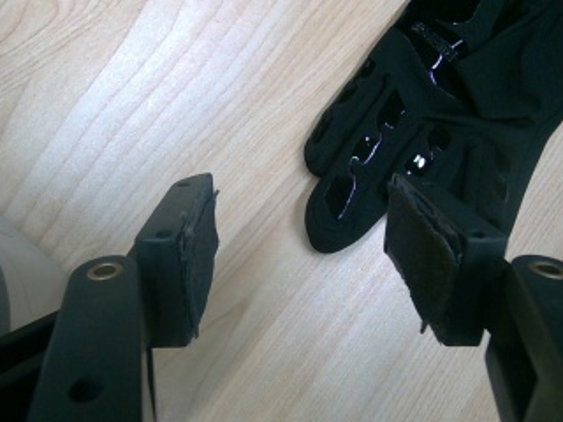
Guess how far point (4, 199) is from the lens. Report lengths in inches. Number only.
6.0
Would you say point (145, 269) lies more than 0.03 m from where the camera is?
Yes
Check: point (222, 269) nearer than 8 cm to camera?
No
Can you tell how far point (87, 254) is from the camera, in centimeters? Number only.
15.4
